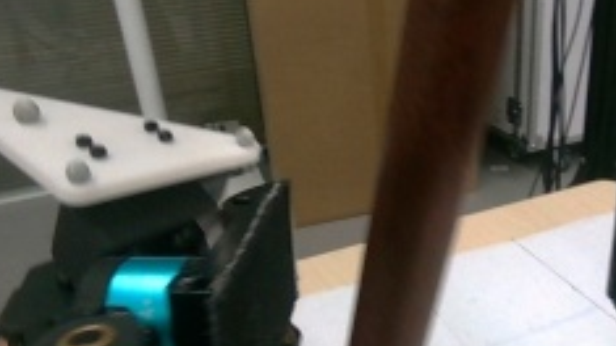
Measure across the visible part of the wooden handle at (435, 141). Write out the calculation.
Physical size ≈ 1.7 cm
Edge pixels: (388, 131), (475, 151)
Size in the image = sqrt((475 - 388)^2 + (151 - 131)^2) = 89 px
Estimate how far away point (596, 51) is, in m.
1.415
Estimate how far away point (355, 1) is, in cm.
183.1
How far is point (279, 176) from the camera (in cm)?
204.4
